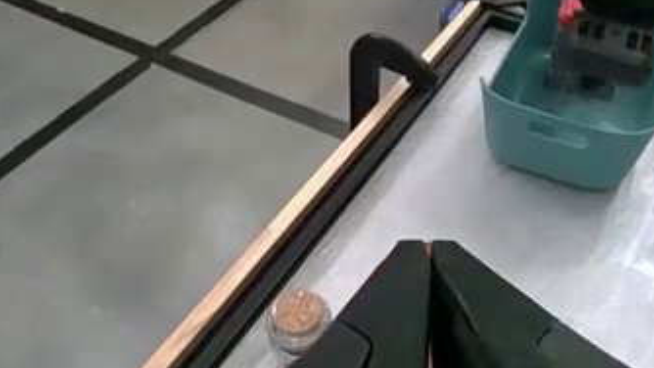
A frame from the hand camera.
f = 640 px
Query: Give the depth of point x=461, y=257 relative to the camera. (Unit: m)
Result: 0.095 meters
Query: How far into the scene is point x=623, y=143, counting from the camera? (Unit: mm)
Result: 458 millimeters
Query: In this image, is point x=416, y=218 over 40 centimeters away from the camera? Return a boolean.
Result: True
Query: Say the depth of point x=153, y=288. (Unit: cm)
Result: 152.4 centimeters
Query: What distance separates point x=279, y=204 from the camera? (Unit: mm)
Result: 1677 millimeters
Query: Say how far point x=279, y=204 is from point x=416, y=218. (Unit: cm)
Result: 118.5 centimeters
